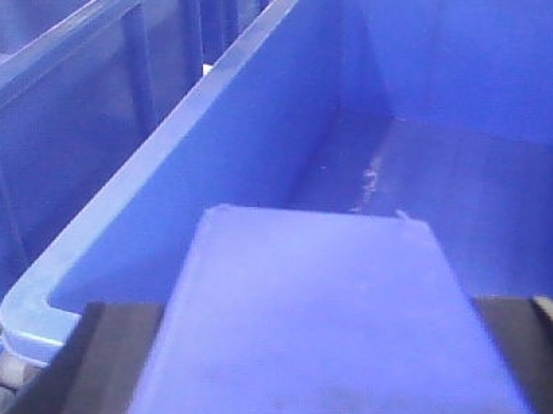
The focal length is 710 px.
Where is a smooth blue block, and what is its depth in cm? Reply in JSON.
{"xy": [324, 352], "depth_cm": 7.7}
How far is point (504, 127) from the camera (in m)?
0.669
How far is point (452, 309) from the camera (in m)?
0.087
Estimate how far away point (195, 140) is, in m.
0.401
